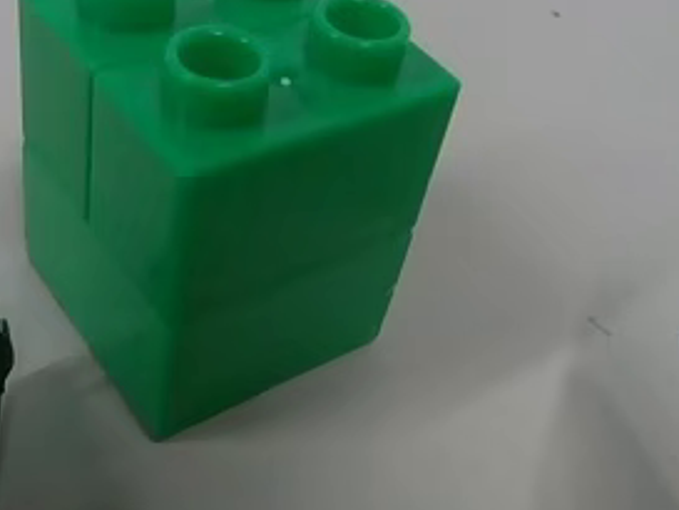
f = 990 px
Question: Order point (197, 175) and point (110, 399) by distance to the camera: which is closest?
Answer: point (197, 175)

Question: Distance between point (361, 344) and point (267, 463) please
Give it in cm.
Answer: approximately 2.1 cm

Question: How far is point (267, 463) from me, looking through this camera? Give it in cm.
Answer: approximately 10.6 cm

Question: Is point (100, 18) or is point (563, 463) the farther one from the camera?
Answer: point (563, 463)

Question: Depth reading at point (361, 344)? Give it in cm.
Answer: approximately 11.9 cm

